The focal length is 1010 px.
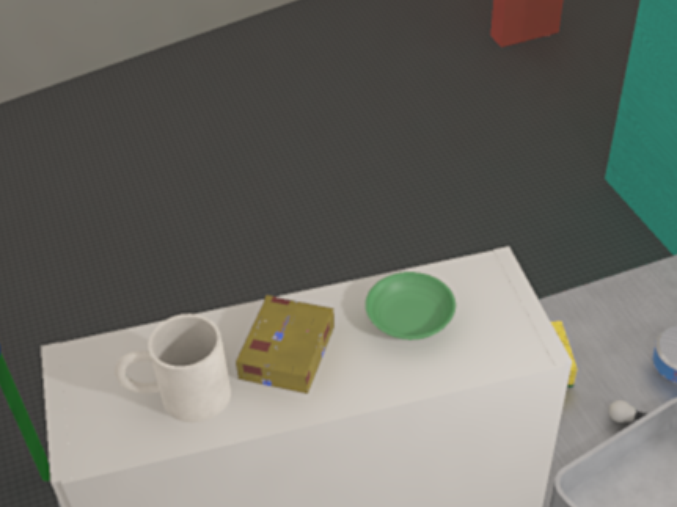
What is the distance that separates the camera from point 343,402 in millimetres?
953

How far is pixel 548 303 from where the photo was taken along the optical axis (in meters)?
1.486

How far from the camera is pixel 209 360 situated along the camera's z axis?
0.896 metres

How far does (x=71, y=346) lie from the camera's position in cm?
101.7

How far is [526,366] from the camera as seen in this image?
0.976 m

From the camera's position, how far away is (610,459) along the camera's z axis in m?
1.264

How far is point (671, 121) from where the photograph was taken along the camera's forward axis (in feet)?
8.300

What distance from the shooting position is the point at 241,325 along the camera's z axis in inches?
40.48
